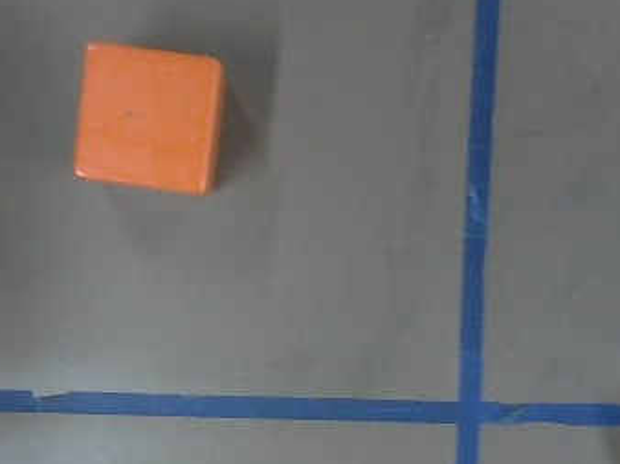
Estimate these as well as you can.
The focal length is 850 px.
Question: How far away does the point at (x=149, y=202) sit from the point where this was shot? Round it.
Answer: 36 cm or so.

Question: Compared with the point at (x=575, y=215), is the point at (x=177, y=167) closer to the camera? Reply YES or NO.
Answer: YES

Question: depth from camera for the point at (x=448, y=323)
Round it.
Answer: The point at (x=448, y=323) sits about 37 cm away.

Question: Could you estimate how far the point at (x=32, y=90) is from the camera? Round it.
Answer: Looks like 36 cm.

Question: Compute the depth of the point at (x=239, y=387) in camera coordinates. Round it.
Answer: Roughly 37 cm from the viewpoint.

